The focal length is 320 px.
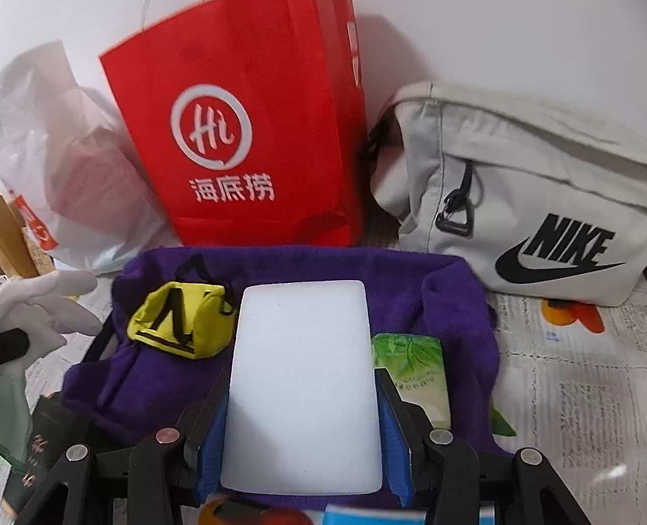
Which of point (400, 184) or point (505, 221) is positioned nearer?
point (505, 221)

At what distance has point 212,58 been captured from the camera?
0.207 metres

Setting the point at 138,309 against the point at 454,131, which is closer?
the point at 454,131

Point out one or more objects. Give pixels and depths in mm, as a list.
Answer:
- green tissue pack (416,377): 197 mm
- yellow pouch (179,323): 267 mm
- red paper bag (246,116): 239 mm
- grey Nike pouch bag (540,192): 206 mm
- white sponge block (303,382): 99 mm

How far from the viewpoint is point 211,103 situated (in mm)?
236

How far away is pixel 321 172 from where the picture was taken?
0.264 metres

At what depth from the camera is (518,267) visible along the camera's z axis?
0.241 m

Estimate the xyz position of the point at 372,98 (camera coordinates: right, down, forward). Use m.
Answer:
(0.057, -0.188, 0.323)

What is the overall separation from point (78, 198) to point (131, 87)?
14.2 centimetres

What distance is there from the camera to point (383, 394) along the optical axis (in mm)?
94

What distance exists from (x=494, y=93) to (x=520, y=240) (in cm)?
12.4

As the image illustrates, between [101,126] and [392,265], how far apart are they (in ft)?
1.331

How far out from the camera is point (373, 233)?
0.358 meters

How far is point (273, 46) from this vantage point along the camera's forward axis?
0.642 ft

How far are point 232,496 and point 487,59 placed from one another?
1.524ft

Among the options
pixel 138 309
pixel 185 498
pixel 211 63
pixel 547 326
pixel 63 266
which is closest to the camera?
pixel 185 498

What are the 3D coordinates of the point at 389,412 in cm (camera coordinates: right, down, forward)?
(2.0, 4.4, 8.5)

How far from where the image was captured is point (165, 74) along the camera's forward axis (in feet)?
0.725
